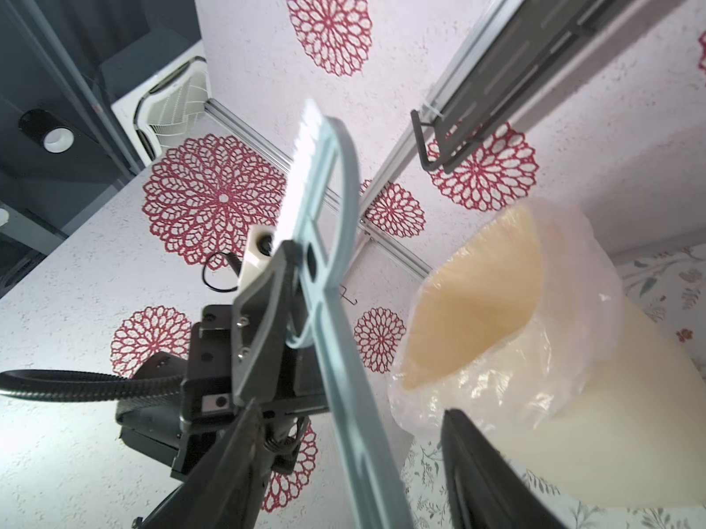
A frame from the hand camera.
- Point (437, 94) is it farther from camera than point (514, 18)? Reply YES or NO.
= YES
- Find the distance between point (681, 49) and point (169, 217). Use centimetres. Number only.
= 95.5
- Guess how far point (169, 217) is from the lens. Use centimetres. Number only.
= 76.4
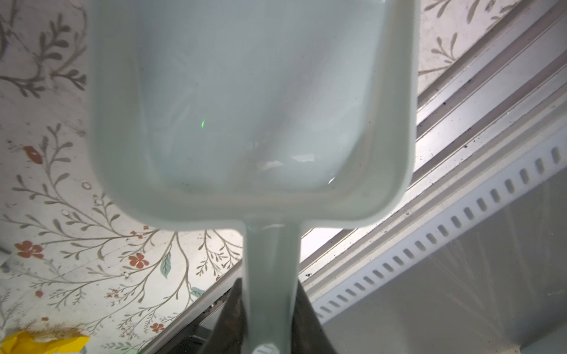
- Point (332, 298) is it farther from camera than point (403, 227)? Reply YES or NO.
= YES
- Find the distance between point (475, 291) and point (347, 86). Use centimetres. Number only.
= 28.0
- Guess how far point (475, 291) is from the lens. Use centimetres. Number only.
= 22.2
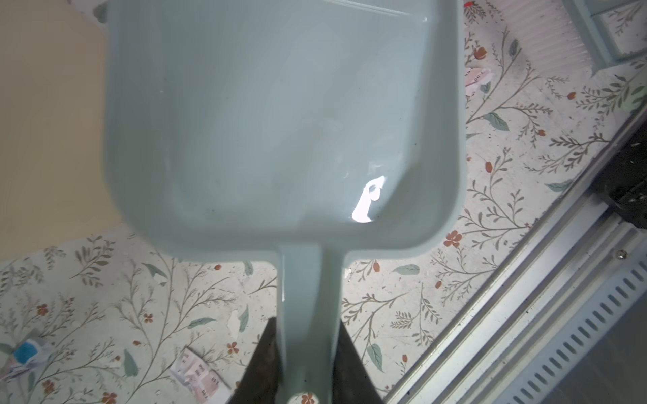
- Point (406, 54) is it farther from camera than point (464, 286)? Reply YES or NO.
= NO
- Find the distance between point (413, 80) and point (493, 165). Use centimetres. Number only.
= 20.4
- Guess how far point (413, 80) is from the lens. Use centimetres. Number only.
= 10.4
